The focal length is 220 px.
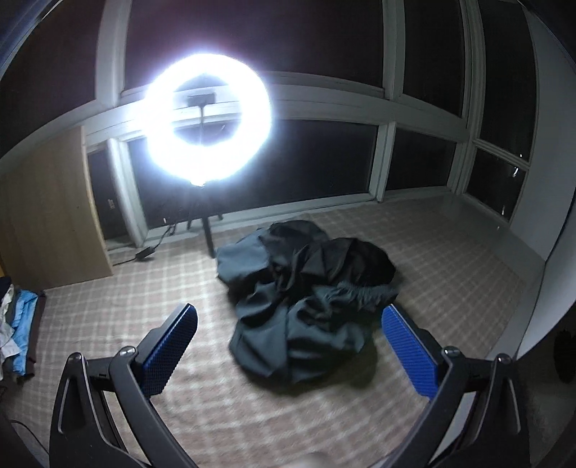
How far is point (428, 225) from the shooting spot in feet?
2.336

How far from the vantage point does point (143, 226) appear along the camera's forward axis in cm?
59.9

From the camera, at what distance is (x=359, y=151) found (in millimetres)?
732

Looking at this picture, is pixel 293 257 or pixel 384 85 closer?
pixel 293 257

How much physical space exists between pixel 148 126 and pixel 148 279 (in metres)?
0.370

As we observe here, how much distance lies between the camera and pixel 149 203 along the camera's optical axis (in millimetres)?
578

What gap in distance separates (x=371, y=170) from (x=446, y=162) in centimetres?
60.0

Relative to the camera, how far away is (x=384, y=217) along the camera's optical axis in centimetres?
73.5

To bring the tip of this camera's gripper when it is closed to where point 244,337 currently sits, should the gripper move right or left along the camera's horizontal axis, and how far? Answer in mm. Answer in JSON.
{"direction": "left", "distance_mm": 73}

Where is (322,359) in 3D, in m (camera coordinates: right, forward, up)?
(0.055, 0.320, -0.192)

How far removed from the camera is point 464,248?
1.960ft

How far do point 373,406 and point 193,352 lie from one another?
0.331 m

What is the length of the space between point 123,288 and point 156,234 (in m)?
0.223

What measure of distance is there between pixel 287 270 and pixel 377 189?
59.5cm

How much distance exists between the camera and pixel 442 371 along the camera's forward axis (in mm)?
55

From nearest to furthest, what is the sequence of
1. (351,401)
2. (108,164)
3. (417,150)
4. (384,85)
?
(351,401), (108,164), (384,85), (417,150)

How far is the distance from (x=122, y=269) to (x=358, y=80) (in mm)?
956

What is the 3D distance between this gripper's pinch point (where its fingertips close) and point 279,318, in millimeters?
249

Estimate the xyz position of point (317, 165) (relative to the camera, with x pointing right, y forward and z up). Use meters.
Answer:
(0.098, 0.708, 0.251)

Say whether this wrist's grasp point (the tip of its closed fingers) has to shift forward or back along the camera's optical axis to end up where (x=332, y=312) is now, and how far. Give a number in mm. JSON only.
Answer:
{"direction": "forward", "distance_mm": 229}

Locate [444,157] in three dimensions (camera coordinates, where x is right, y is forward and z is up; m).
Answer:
(0.846, 0.916, 0.449)

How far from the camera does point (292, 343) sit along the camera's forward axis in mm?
319

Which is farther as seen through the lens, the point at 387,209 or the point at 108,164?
the point at 387,209

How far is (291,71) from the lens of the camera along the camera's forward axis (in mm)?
511

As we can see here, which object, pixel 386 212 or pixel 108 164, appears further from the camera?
pixel 386 212

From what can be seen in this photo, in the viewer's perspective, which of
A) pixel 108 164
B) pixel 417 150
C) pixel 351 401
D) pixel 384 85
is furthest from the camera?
pixel 417 150

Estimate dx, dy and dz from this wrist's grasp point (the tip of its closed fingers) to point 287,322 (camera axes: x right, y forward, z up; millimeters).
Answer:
(-2, 214, -97)
